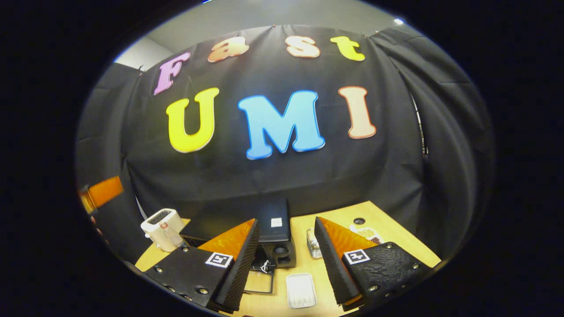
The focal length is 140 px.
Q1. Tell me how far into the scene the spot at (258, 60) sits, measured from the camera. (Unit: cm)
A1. 48.1cm

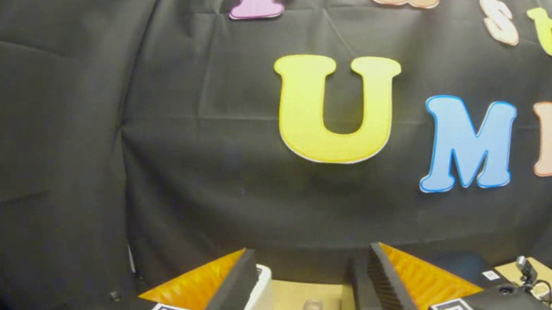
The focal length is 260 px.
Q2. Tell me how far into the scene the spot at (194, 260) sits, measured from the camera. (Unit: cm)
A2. 76.0cm

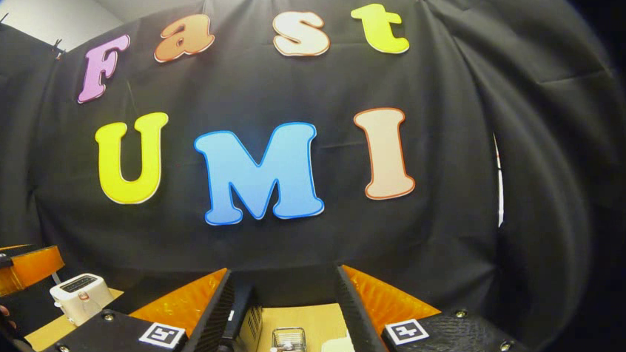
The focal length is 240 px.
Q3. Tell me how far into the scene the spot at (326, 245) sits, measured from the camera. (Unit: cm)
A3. 62.9cm

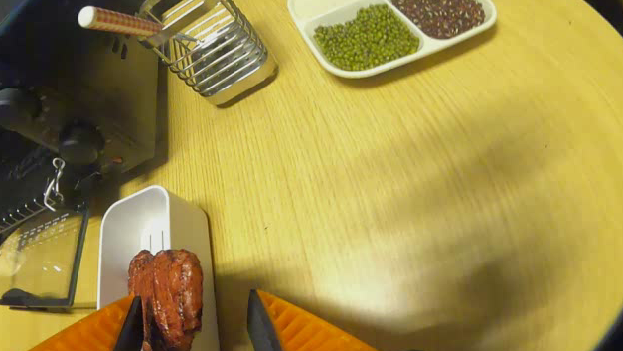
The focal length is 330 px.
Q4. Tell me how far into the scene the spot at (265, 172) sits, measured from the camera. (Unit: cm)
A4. 21.4cm

